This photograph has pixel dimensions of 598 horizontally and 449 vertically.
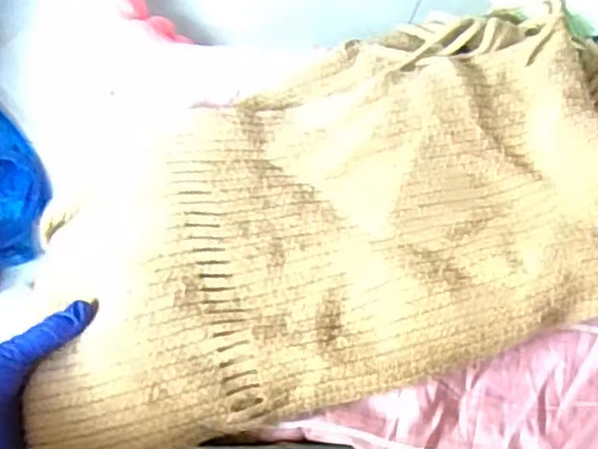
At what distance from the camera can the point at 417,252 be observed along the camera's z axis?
493 millimetres

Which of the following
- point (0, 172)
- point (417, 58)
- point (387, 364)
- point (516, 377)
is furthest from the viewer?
point (0, 172)

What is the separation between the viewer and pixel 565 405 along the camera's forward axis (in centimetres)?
49.7

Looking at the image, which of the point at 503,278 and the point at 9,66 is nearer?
the point at 503,278

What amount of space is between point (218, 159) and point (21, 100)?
1.966 ft

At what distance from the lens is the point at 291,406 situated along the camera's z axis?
474 mm

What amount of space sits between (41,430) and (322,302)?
0.646ft

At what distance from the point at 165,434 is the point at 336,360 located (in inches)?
4.67

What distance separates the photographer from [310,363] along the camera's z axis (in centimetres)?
46.4

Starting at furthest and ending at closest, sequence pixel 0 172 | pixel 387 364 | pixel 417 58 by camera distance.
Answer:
pixel 0 172
pixel 417 58
pixel 387 364

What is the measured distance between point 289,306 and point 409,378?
0.095 metres

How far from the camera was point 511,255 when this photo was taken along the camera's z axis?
47.7 cm

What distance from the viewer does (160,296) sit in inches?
19.10

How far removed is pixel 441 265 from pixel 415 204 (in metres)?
0.052

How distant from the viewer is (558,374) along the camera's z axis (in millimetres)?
511

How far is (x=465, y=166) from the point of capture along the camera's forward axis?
0.520 metres

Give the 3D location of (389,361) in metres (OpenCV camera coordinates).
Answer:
(0.059, 0.090, 0.463)

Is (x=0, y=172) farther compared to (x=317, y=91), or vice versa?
(x=0, y=172)

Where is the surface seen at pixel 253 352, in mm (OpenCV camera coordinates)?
(-29, 84, 468)

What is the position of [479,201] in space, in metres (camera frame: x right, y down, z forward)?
(0.129, -0.016, 0.510)

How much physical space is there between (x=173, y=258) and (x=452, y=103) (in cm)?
23.1

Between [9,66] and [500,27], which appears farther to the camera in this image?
[9,66]

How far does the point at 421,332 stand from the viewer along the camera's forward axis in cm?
46.3
